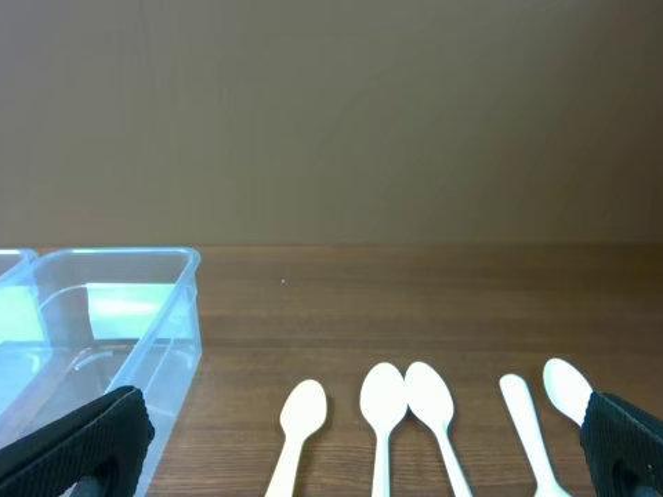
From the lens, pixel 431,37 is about 526 mm away.
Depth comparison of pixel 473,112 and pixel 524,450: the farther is pixel 473,112.
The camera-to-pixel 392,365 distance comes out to 401 mm.
